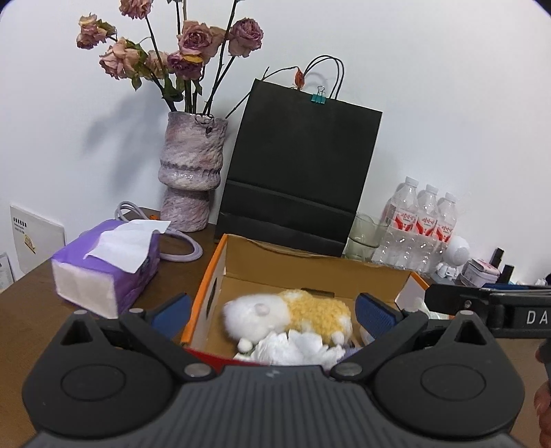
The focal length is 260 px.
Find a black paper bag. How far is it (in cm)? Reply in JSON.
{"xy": [295, 176], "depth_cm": 46.9}
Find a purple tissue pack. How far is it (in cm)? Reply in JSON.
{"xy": [106, 265], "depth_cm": 22.9}
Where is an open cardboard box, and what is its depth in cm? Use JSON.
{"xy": [309, 262], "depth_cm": 39.4}
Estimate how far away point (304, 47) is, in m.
0.469
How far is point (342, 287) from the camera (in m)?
0.413
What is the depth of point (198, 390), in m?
0.050
